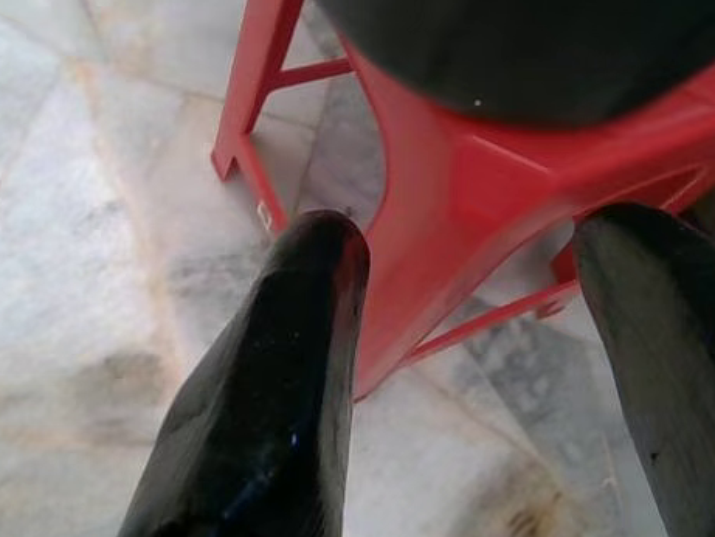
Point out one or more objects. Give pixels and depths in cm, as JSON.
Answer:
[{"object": "stool", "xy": [498, 182], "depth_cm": 28.5}]

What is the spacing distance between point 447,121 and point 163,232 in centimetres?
47.2

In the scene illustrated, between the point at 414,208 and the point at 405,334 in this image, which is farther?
the point at 405,334

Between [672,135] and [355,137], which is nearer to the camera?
[672,135]

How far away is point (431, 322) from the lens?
432 millimetres

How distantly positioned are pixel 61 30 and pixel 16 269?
0.299 meters

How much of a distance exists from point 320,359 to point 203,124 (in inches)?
28.09

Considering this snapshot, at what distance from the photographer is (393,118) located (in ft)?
1.061

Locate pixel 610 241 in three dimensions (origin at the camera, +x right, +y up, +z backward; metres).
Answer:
(0.035, 0.004, -0.085)

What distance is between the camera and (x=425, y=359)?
0.706 m

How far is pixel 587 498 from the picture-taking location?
0.698 meters

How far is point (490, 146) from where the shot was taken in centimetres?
27.6

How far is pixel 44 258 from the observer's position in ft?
2.138

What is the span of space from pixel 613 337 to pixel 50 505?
24.68 inches

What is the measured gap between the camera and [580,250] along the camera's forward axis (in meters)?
0.099

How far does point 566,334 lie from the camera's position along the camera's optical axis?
0.748 metres

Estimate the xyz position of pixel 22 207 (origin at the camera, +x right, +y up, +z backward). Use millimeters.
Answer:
(-354, 65, -663)

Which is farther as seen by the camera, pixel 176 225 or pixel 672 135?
pixel 176 225
